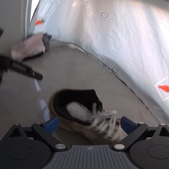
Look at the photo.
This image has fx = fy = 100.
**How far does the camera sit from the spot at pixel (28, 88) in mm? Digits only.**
325

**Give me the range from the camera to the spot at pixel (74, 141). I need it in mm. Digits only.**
226

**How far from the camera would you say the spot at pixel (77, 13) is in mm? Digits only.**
494

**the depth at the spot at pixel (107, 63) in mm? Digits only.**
514

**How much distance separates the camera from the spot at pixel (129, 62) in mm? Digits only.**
429

